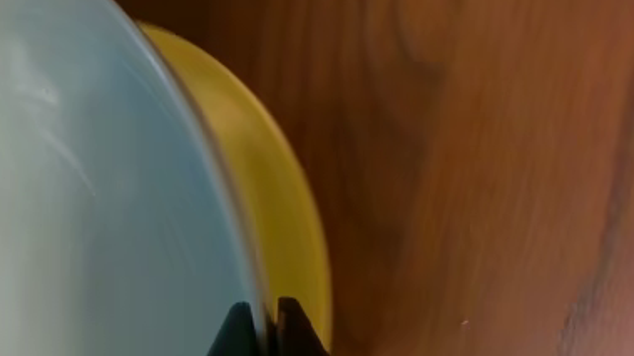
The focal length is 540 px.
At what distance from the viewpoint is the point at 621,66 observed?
0.506 feet

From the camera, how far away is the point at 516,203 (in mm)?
157

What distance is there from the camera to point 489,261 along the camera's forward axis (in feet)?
0.518

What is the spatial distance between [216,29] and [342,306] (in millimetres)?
103

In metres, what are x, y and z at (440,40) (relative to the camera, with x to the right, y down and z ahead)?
(0.037, -0.042, 0.167)

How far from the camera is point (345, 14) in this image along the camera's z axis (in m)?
0.176

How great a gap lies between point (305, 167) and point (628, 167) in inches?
3.46

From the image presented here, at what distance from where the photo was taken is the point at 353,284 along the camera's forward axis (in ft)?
0.550

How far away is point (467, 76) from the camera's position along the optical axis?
0.538 ft

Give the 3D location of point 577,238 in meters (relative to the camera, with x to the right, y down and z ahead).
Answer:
(0.068, 0.016, 0.153)

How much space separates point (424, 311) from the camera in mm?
162

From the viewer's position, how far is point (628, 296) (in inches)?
5.87

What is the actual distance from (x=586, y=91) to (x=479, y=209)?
1.70 inches
